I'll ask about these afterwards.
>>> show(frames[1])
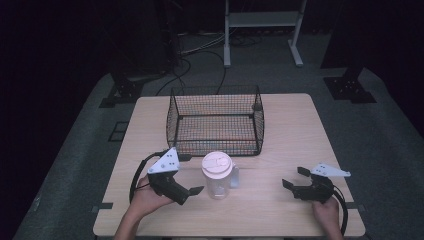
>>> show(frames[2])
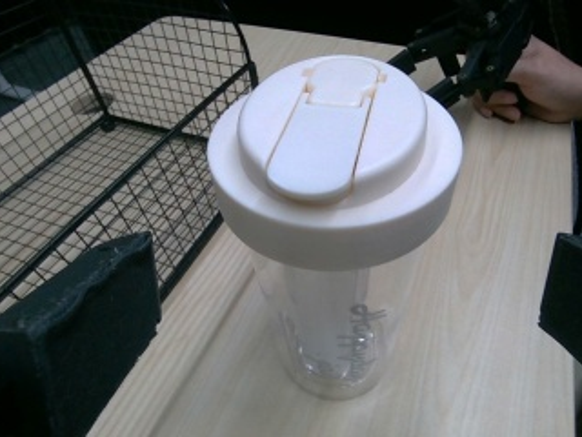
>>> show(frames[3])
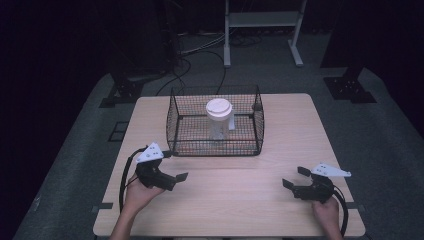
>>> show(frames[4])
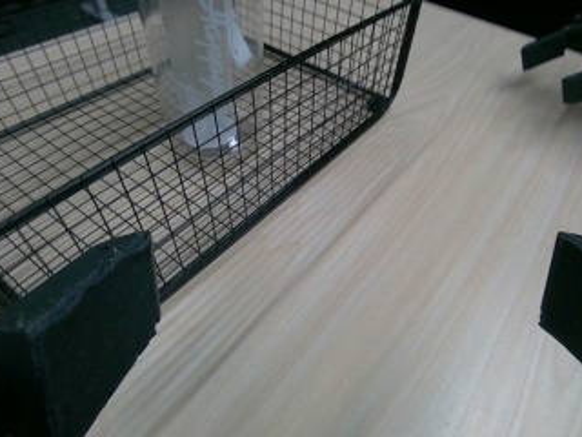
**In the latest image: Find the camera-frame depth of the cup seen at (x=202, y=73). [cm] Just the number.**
24.1

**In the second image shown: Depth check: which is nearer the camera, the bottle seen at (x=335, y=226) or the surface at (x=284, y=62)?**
bottle seen at (x=335, y=226)

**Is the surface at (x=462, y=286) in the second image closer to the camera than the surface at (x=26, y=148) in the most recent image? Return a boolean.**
true

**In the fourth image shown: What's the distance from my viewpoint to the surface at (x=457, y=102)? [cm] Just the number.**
38.3

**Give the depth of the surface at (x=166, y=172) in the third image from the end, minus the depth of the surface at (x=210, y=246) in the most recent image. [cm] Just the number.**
13.2

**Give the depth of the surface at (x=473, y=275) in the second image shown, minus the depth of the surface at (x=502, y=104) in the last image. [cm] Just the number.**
-10.4

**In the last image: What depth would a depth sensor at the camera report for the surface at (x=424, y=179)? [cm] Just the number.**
30.8

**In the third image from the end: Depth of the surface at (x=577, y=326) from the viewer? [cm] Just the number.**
7.7

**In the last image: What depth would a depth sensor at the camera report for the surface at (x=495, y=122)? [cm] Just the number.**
36.2

